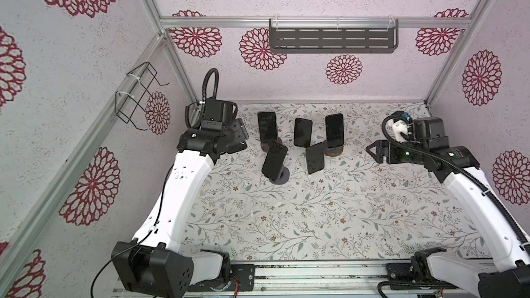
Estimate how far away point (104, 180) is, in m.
0.711
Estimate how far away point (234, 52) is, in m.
1.069
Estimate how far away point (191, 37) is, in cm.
100.7
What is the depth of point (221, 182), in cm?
96.5
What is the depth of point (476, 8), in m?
0.910
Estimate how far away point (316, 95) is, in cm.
126.2
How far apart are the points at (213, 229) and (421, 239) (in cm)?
70.3
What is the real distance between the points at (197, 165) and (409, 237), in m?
0.732
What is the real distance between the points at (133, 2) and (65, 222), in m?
0.690
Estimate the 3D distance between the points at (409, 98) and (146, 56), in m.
1.185
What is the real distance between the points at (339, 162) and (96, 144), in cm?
79.5
